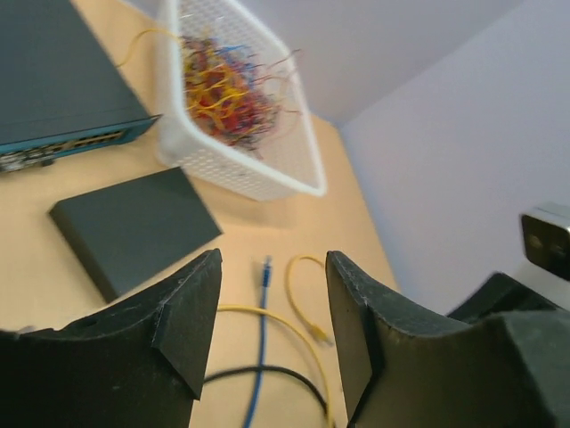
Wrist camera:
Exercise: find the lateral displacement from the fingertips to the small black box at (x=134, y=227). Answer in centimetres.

About 13.5 centimetres to the left, I think.

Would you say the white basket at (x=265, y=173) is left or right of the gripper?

It's left for the white basket at (x=265, y=173).

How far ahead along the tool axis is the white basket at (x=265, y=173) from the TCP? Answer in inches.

About 9.4 inches along the axis.

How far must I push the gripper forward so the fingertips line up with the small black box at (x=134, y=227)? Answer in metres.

I'd say 0.114 metres.

